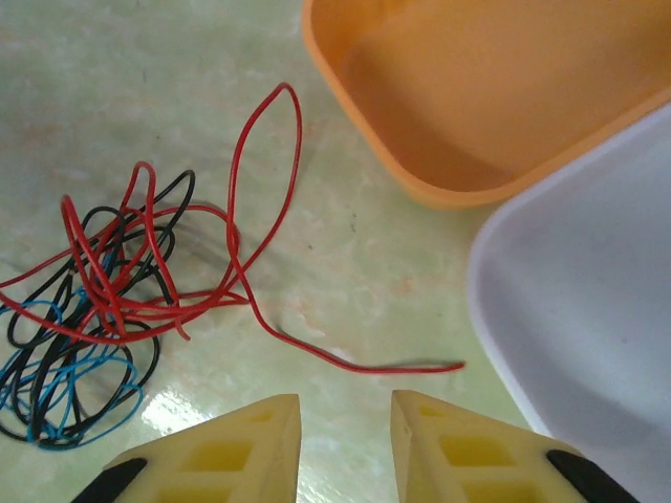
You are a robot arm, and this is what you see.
Relative to the gripper's fingertips, the orange tray @ (503, 94) is positioned 10.4 cm right, 5.5 cm up and 21.0 cm forward.
Relative to the camera, the white tray @ (587, 314) sits at a depth of 23.6 cm.
With the gripper as reference, the white tray @ (587, 314) sits to the right.
